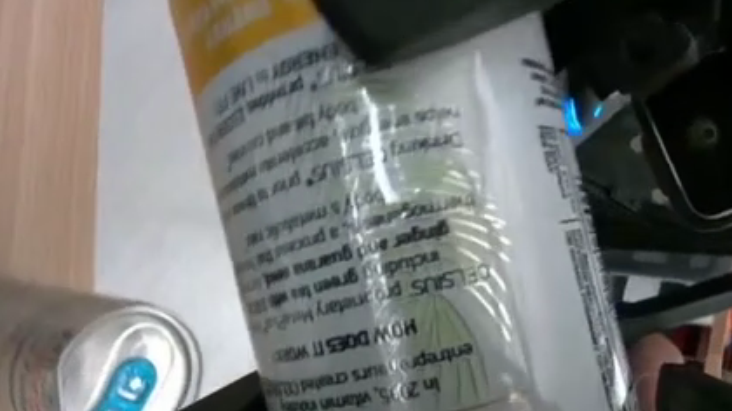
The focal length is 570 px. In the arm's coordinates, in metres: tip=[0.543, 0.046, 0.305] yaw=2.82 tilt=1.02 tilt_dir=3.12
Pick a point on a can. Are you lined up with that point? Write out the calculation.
Can: pixel (75, 363)
Spot straight below the gripper: (122, 329)
Offset right in the picture: about -0.013 m
Offset up in the picture: about -0.008 m
Picture right, in the arm's axes = (cos(yaw), sin(yaw)) = (cos(2.82), sin(2.82)) = (-0.949, 0.316)
Picture up, in the arm's axes = (-sin(yaw), cos(yaw)) = (-0.316, -0.949)
Move = offset right * picture right + offset up * picture up = -0.013 * (-0.949, 0.316) + (-0.008) * (-0.316, -0.949) = (0.015, 0.003) m
Target = tip + move = (0.543, 0.046) + (0.015, 0.003) = (0.558, 0.049) m
Distance to move = sqrt(0.015^2 + 0.003^2) = 0.015 m
Lined up (within 0.02 m)? 0.015 < 0.02, so yes
